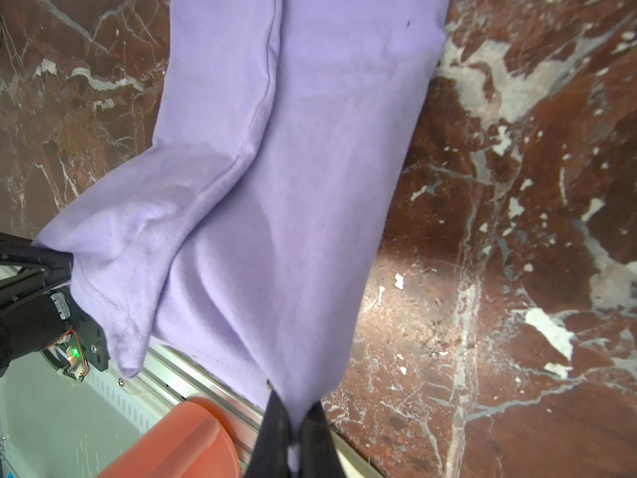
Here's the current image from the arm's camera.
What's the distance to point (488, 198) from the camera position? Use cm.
15.0
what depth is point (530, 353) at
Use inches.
6.1
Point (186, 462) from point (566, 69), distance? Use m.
0.336
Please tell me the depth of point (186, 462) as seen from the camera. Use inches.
8.3
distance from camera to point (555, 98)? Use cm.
13.5
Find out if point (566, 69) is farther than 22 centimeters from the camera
No
